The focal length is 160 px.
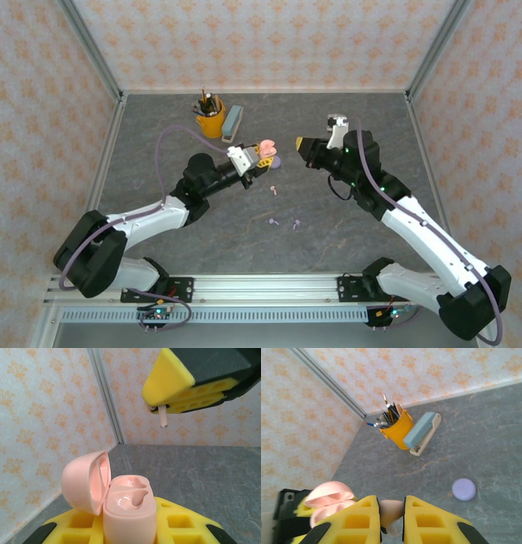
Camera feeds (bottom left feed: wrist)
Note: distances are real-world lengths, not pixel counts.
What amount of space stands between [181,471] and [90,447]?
0.412 metres

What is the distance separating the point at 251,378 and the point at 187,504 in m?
0.333

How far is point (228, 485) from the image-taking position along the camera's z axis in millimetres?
409

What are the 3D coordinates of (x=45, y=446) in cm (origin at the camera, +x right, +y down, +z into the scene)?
(-28.9, 0.2, 55.7)

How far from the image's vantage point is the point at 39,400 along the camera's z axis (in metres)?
0.537

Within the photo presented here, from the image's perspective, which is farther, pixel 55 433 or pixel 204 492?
pixel 55 433

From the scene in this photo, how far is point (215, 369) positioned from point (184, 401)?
0.038 meters

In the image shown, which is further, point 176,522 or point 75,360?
point 75,360

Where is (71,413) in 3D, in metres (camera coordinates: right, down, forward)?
(-0.228, -0.131, 0.645)

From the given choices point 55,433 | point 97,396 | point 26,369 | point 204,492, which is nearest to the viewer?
point 204,492

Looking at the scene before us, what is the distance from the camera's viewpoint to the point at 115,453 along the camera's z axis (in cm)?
75.3

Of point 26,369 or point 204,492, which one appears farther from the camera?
point 26,369

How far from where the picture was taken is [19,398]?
487 mm

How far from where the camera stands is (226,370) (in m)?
0.098

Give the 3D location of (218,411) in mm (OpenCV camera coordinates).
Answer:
(333, -128, 591)

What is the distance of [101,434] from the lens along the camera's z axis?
31.02 inches

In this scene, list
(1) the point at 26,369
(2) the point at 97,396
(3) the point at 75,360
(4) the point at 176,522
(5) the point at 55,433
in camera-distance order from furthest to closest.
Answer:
(2) the point at 97,396 → (3) the point at 75,360 → (5) the point at 55,433 → (1) the point at 26,369 → (4) the point at 176,522

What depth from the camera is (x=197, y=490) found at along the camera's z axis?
0.423 m

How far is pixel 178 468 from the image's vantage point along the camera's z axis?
1.737 ft

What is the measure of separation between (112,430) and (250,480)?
0.622m

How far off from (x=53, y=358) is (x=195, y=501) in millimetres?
655

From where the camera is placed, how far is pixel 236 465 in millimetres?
470
